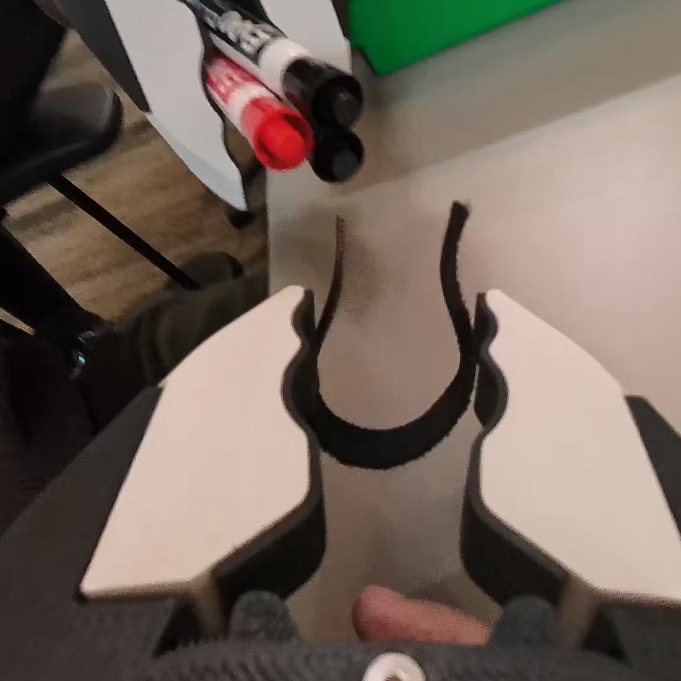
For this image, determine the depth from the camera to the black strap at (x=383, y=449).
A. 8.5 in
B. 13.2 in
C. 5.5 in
C
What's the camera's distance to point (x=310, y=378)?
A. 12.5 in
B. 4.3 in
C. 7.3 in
B
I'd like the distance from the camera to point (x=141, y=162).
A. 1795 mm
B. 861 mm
A
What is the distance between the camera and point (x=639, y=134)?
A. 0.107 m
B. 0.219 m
B
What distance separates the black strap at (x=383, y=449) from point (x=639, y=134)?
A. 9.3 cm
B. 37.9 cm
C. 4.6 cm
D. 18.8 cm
D
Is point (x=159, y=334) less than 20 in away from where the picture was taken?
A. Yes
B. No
A
